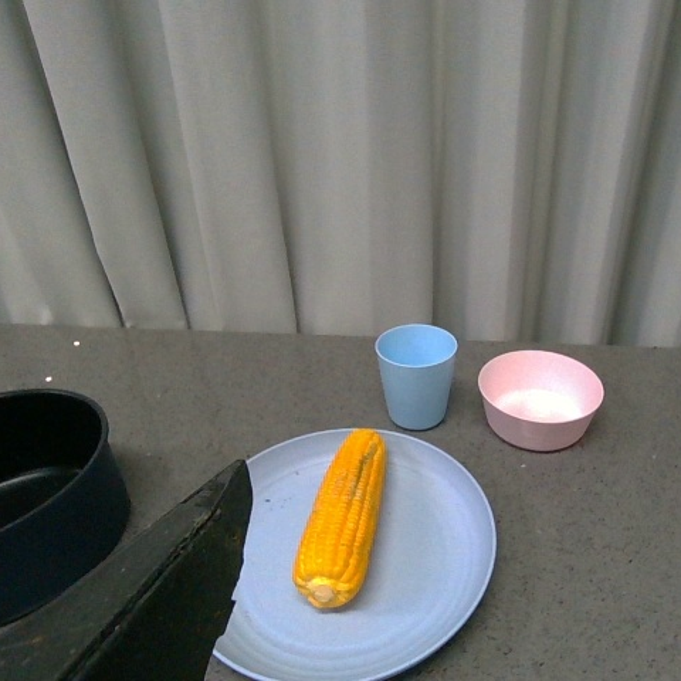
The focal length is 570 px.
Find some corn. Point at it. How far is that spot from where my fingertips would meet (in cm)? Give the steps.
Where the fingertips would meet: at (470, 474), depth ≈ 10.0 cm
Corn: at (335, 545), depth ≈ 37.2 cm
Forward = object depth - fingertip depth = 37.2 - 10.0 = 27.2 cm
Right of the fingertips ≈ -6.8 cm
Down from the fingertips ≈ 10.8 cm
Total distance = sqrt(forward^2 + right^2 + down^2) = sqrt(27.2^2 + (-6.8)^2 + 10.8^2) = 30.0 cm
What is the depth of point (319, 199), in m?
0.636
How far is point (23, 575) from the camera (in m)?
0.369
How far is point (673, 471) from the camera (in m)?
0.509
